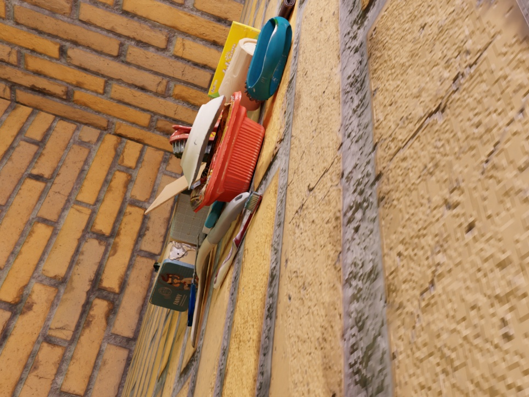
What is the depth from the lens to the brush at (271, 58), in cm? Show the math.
Edge pixels: (281, 16), (256, 100)
Physical size across the line of sight ≈ 14.1 cm
Size in pixels = √((281 − 256)² + (100 − 16)²) = 88 px
Focal length ≈ 510 px
Distance = focal length × physical size ÷ size in pixels = 510 × 14.1 ÷ 88 = 81.7 cm
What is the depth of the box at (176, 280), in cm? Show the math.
Edge pixels: (181, 242), (167, 308)
Physical size across the line of sight ≈ 13.9 cm
Size in pixels = √((181 − 167)² + (308 − 242)²) = 67 px
Distance = focal length × physical size ÷ size in pixels = 510 × 13.9 ÷ 67 = 105.8 cm
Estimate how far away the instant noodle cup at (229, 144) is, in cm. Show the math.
Edge pixels: (240, 93), (194, 211)
Physical size across the line of sight ≈ 21.1 cm
Size in pixels = √((240 − 194)² + (211 − 93)²) = 127 px
Distance = focal length × physical size ÷ size in pixels = 510 × 21.1 ÷ 127 = 84.7 cm
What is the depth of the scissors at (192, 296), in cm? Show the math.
Edge pixels: (195, 272), (189, 326)
Physical size across the line of sight ≈ 10.0 cm
Size in pixels = √((195 − 189)² + (326 − 272)²) = 54 px
Distance = focal length × physical size ÷ size in pixels = 510 × 10.0 ÷ 54 = 94.4 cm
